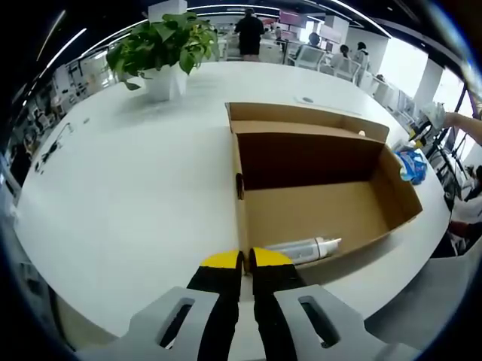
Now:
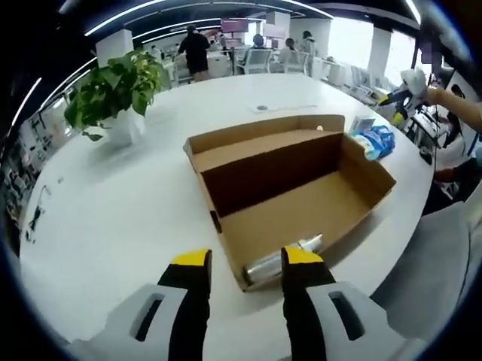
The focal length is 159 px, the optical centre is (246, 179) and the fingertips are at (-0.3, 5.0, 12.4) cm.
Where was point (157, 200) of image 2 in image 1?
[182, 157]
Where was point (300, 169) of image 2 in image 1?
[334, 166]
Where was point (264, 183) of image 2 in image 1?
[297, 167]
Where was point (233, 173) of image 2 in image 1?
[271, 145]
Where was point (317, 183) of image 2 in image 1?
[347, 187]
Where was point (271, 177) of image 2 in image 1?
[306, 163]
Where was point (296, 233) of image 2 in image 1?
[315, 229]
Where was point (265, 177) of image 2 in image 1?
[300, 161]
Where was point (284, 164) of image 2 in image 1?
[322, 154]
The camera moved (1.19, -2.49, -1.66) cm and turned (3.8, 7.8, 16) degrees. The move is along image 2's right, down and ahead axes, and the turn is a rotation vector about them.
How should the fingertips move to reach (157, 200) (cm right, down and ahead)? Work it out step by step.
Match in image 1: (182, 157)
Lens distortion: too large to triangulate
Estimated depth ≈ 27.9 cm
Right of the camera ≈ -17.7 cm
Down from the camera ≈ 4.2 cm
From the fingertips = (right, down, depth) - fingertips = (-17.7, 4.2, 27.9) - (-0.3, 5.0, 12.4) = (-17.4, -0.8, 15.5) cm
If I closed now, would that point be between the fingertips? no
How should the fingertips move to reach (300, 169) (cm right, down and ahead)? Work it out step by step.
Match in image 1: (334, 166)
Lens distortion: too large to triangulate
Estimated depth ≈ 28.8 cm
Right of the camera ≈ 10.0 cm
Down from the camera ≈ -1.8 cm
From the fingertips = (right, down, depth) - fingertips = (10.0, -1.8, 28.8) - (-0.3, 5.0, 12.4) = (10.3, -6.8, 16.4) cm
If I closed now, would that point be between the fingertips? no
